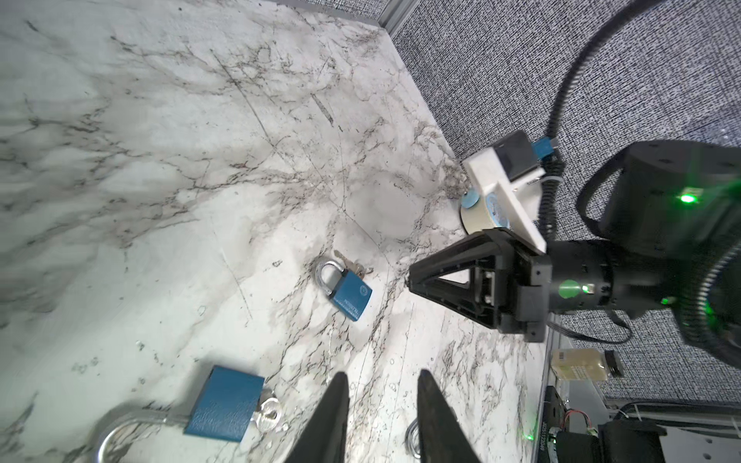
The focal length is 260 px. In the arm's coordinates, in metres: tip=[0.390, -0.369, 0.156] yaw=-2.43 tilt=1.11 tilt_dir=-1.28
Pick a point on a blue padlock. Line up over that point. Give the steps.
Blue padlock: at (351, 291)
Going straight down, the gripper lands at: (259, 387)
Offset right in the picture ≈ 0.071 m
Offset up in the picture ≈ 0.078 m
Picture right, in the arm's axes = (cos(yaw), sin(yaw)) = (cos(-2.43), sin(-2.43)) = (-0.757, -0.653)
Picture up, in the arm's axes = (-sin(yaw), cos(yaw)) = (0.653, -0.757)
Move = offset right × picture right + offset up × picture up = 0.071 × (-0.757, -0.653) + 0.078 × (0.653, -0.757) = (-0.003, -0.105) m
Goal = tip + move = (0.390, -0.369) + (-0.003, -0.105) = (0.387, -0.474) m
Distance to move = √((-0.003)² + (-0.105)²) = 0.105 m
Lined up before moving (within 0.02 m)? 0.105 ≥ 0.02, so no
